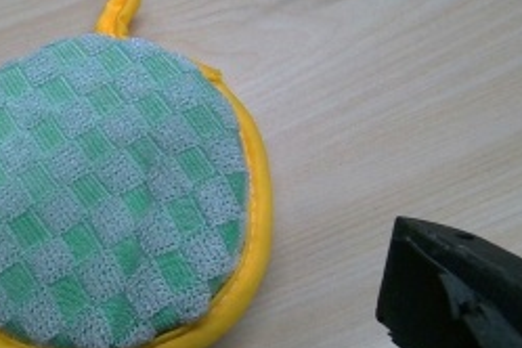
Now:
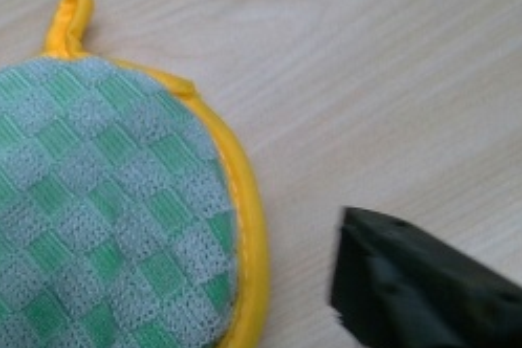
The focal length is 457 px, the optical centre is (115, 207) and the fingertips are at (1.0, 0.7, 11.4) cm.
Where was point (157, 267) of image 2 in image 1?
[182, 209]
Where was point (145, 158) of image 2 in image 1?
[179, 121]
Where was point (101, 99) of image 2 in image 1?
[145, 72]
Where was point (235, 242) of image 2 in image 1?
[247, 199]
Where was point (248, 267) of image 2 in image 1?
[255, 225]
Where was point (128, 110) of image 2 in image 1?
[167, 82]
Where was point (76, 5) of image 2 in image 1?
out of view
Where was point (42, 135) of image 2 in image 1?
[92, 95]
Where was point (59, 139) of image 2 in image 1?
[106, 100]
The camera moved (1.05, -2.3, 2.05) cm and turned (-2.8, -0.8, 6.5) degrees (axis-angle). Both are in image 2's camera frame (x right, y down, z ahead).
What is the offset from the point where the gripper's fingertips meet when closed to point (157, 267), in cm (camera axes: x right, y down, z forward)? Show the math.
Match in image 1: (182, 209)
Lens distortion: small
Corrected for the turn = (182, 209) rotated by (2.8, 0.8, -6.5) degrees = (187, 179)
Shift in y = 179 - 267 = -88 px
Pixels from centre = 179 - 207 = -28 px
Depth = (focal length · move down - pixels from centre · move ahead) / shift = (457 · (-2.3) - (-28) · 2.05) / (-88) = (-1051.1 - (-57.4)) / (-88) = -993.7 / (-88) = 11.3 cm
Right of the camera = (x - centre x) · depth / focal length = (157 - 115) · 11.3 / 457 = 1.0 cm
Down from the camera = (y - centre y) · depth / focal length = (267 - 207) · 11.3 / 457 = 1.5 cm
From the fingertips = (right, down, depth) - fingertips = (1.0, 1.5, 11.3) - (1.0, 0.7, 11.4) = (0.0, 0.8, -0.1) cm
Would the fingertips close on that exact spot? yes
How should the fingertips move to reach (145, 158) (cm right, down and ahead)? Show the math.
Match in image 1: (179, 121)
Lens distortion: small
Corrected for the turn = (179, 121) rotated by (2.8, 0.8, -6.5) degrees = (175, 90)
Shift in y = 90 - 158 = -68 px
Pixels from centre = 90 - 207 = -117 px
Depth = (focal length · move down - pixels from centre · move ahead) / shift = (457 · (-2.3) - (-117) · 2.05) / (-68) = (-1051.1 - (-239.85)) / (-68) = -811.25 / (-68) = 11.9 cm
Right of the camera = (x - centre x) · depth / focal length = (145 - 115) · 11.9 / 457 = 0.8 cm
Down from the camera = (y - centre y) · depth / focal length = (158 - 207) · 11.9 / 457 = -1.3 cm
From the fingertips = (right, down, depth) - fingertips = (0.8, -1.3, 11.9) - (1.0, 0.7, 11.4) = (-0.2, -2.0, 0.5) cm
Would the fingertips close on that exact spot? maybe
